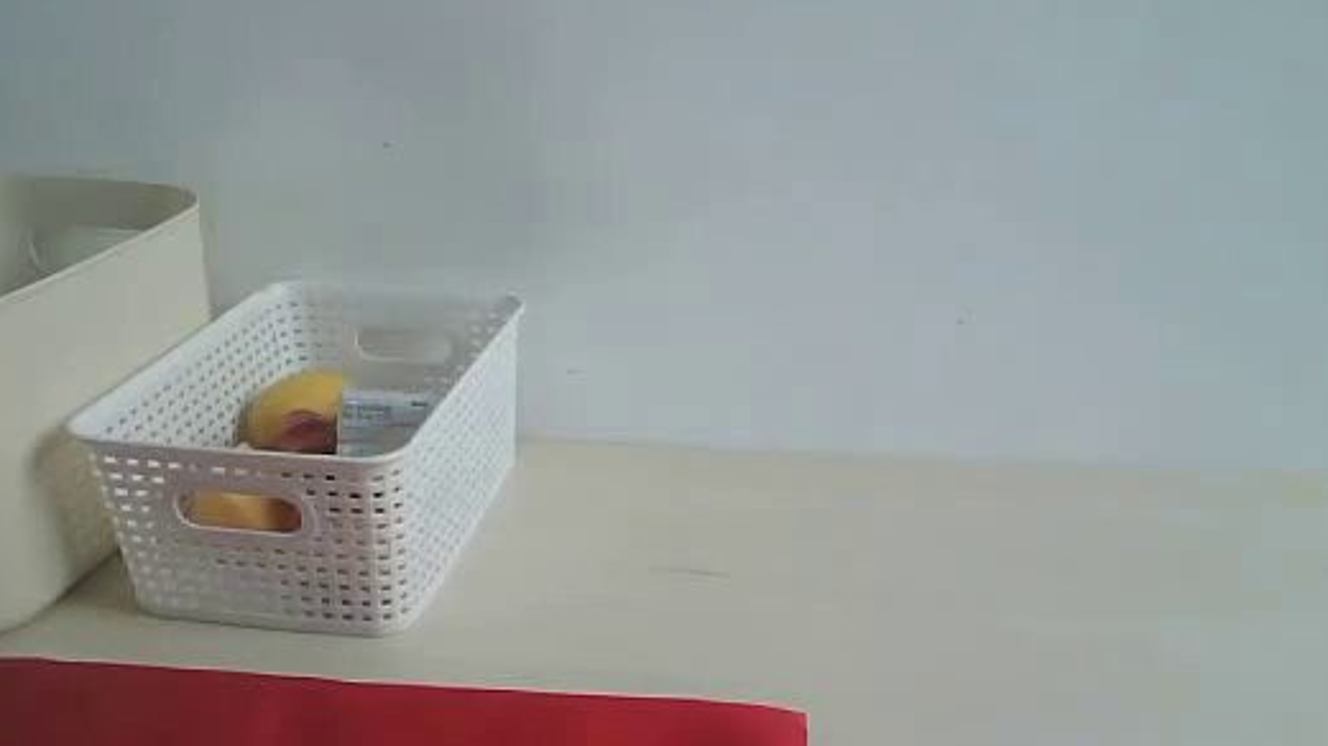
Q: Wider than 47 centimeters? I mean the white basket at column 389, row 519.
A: No.
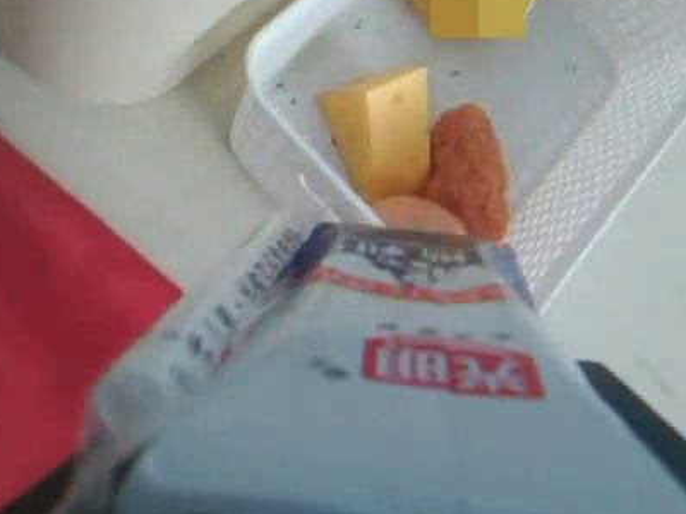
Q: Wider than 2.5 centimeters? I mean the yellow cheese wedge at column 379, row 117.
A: Yes.
